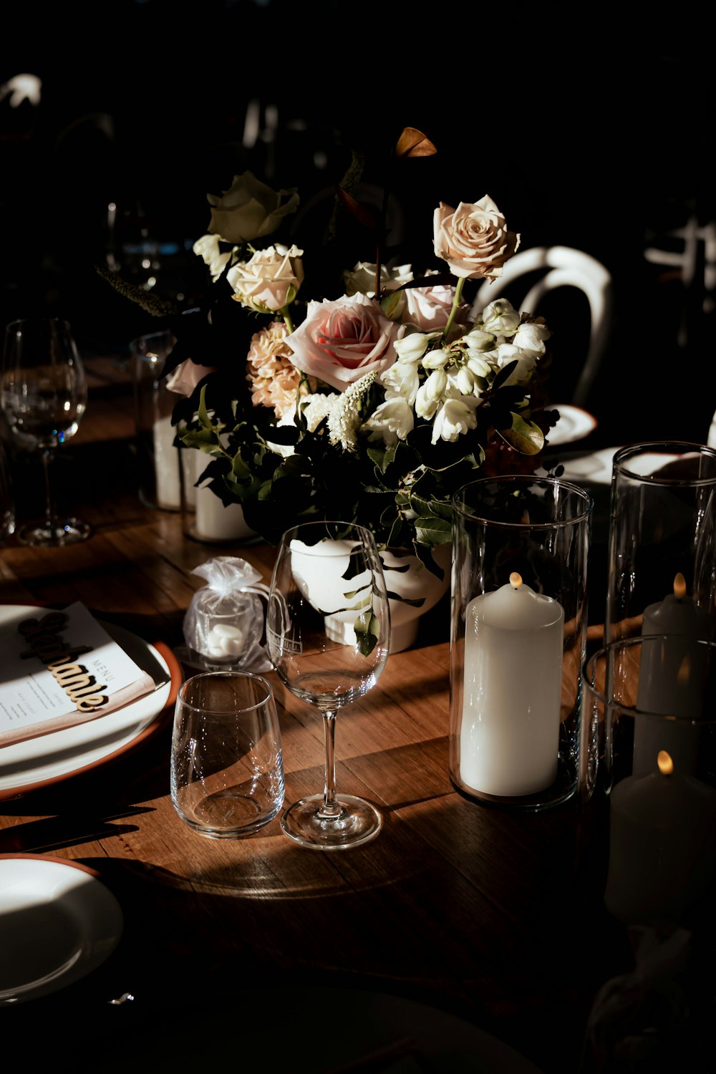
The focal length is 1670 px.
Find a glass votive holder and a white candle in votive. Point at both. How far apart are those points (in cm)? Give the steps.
Glass votive holder: pixel (516, 639), depth ≈ 112.1 cm
White candle in votive: pixel (511, 692), depth ≈ 113.1 cm
Gap across the image ≈ 3.6 cm
Depth gap = 113.1 - 112.1 = 1.0 cm
Distance = √(gap across the image² + depth gap²) = √(3.6² + 1.0²) = 3.7 cm
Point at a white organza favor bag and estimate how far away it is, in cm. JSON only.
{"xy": [228, 616], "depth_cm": 132.6}
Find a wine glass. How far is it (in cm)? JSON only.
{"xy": [328, 654], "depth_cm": 111.3}
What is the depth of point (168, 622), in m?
1.417
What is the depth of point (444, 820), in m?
1.144
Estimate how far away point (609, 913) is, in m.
0.927
